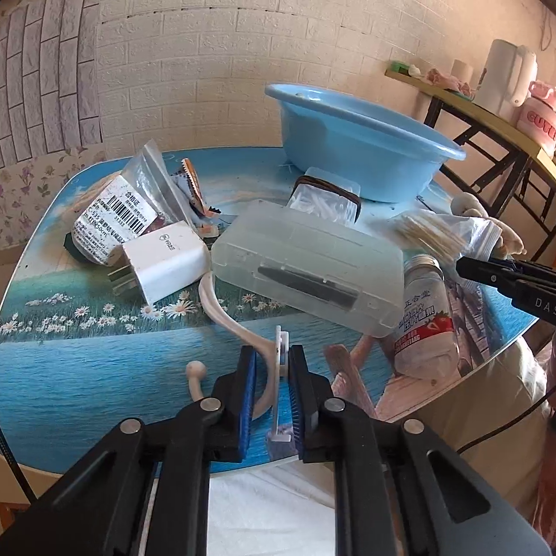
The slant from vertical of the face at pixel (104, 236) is 29°.
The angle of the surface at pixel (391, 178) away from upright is 17°.
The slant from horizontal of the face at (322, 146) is 75°.
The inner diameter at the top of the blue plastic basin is 23.9 centimeters.
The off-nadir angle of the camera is 44°.
